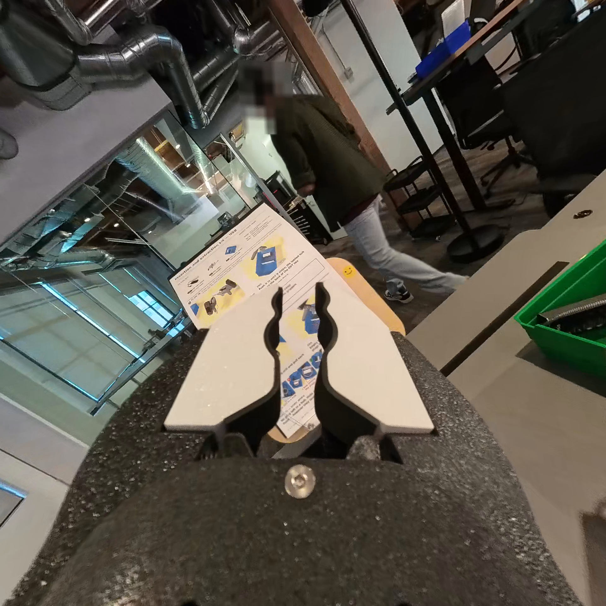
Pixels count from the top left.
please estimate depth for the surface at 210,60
about 265.9 cm

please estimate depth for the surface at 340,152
about 131.3 cm

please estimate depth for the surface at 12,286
about 377.3 cm

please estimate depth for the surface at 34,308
about 386.1 cm

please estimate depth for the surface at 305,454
about 61.6 cm

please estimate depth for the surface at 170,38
about 196.8 cm

